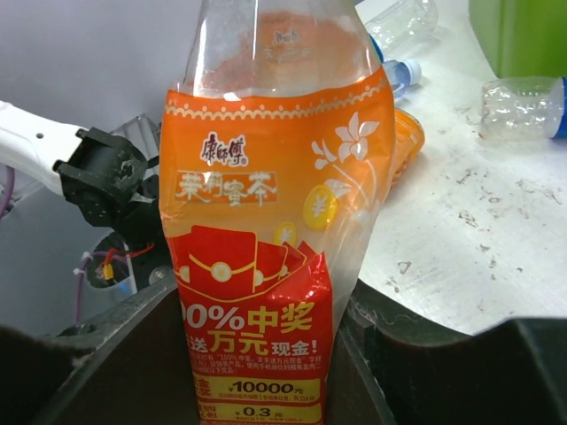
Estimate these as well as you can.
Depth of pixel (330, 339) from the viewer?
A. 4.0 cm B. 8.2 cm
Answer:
B. 8.2 cm
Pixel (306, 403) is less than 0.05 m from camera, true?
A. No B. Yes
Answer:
A. No
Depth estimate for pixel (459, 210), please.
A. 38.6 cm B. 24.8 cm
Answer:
A. 38.6 cm
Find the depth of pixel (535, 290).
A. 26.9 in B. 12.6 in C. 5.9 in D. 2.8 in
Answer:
B. 12.6 in
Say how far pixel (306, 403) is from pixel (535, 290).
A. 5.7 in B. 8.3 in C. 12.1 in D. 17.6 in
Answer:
C. 12.1 in
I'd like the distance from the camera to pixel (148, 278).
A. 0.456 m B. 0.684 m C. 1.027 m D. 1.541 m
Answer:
A. 0.456 m
